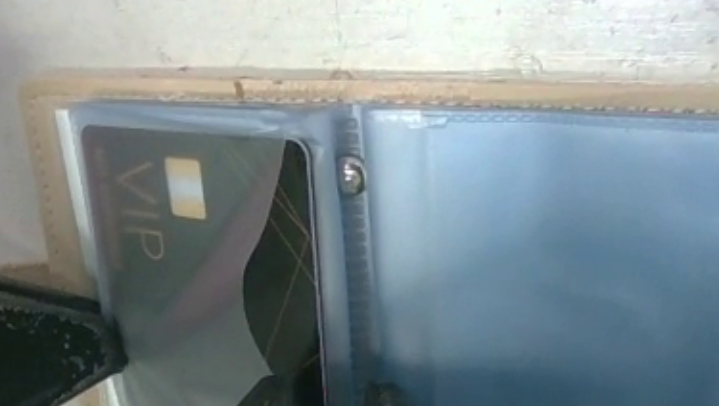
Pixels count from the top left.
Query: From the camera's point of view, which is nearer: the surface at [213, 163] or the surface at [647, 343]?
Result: surface at [647, 343]
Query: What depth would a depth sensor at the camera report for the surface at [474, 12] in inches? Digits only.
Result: 5.1
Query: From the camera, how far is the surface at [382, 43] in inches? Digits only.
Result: 5.4
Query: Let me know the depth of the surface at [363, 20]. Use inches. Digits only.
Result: 5.5
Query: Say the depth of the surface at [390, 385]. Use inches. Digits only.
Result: 5.4
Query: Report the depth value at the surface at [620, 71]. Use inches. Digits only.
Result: 4.7
